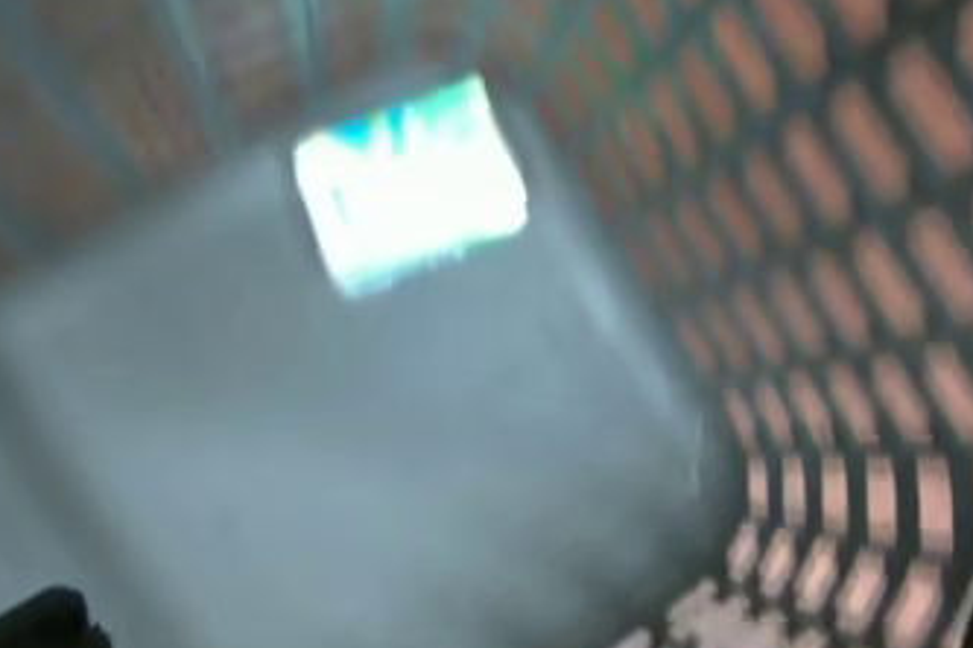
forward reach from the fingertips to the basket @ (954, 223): 0.128 m
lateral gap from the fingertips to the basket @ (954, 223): Right 0.104 m
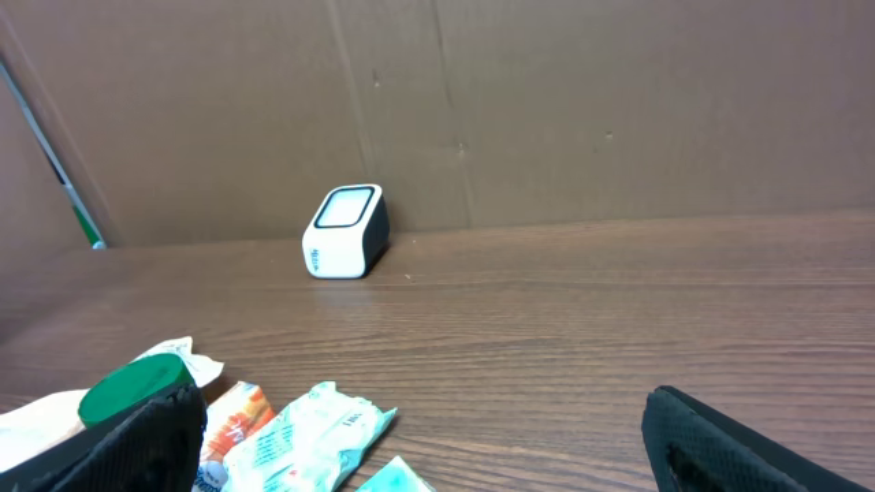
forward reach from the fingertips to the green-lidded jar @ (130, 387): 0.161 m
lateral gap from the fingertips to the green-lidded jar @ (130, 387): Left 0.210 m
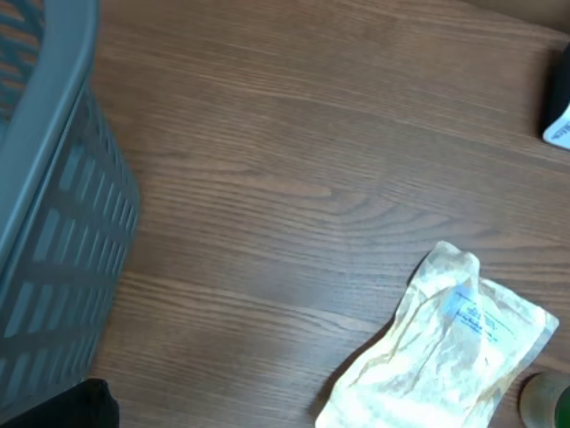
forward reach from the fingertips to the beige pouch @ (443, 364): 0.258 m
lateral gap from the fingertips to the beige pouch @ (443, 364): Right 0.104 m
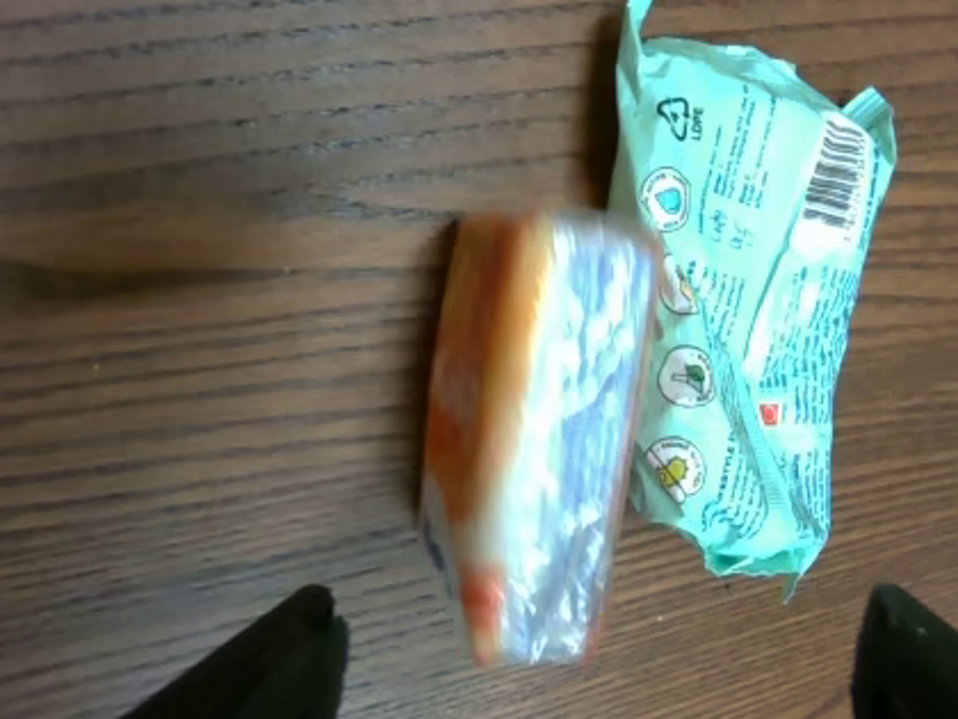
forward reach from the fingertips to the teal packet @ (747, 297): 0.084 m
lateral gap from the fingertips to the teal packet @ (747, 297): Right 0.041 m
